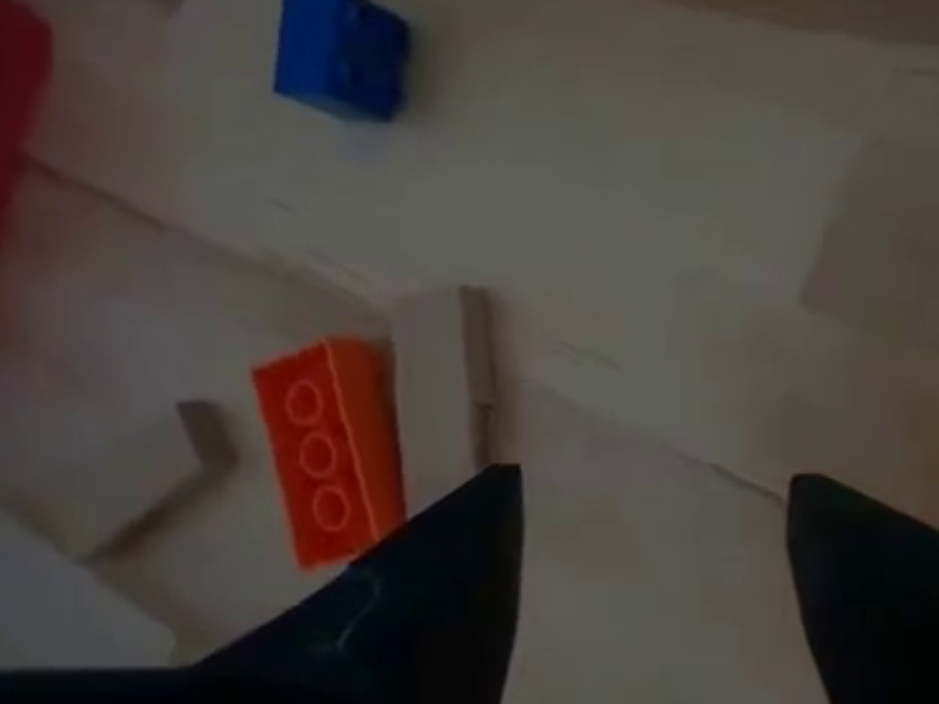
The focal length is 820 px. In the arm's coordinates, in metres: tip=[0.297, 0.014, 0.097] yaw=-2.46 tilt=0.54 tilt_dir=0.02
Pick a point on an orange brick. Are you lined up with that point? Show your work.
Orange brick: pixel (322, 452)
Spot straight below the gripper: (812, 413)
Gap right in the image ~ -0.136 m
Gap up in the image ~ -0.016 m
Image right, in the arm's axes = (cos(yaw), sin(yaw)) = (cos(-2.46), sin(-2.46)) = (-0.777, -0.630)
Image up, in the arm's axes = (-sin(yaw), cos(yaw)) = (0.630, -0.777)
Move = gap right * image right + gap up * image up = -0.136 * (-0.777, -0.630) + (-0.016) * (0.630, -0.777) = (0.096, 0.098) m
New position = tip + move = (0.297, 0.014) + (0.096, 0.098) = (0.393, 0.112) m
Length of the move = sqrt(0.096**2 + 0.098**2) = 0.137 m
Lined up (within 0.02 m)? 0.137 >= 0.02, so no
